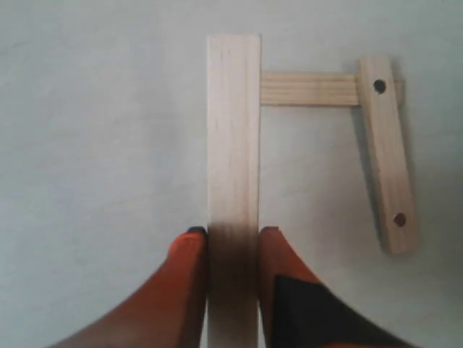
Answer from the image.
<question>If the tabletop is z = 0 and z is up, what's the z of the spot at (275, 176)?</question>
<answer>0 mm</answer>
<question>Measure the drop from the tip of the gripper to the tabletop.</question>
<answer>72 mm</answer>
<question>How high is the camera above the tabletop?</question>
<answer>194 mm</answer>
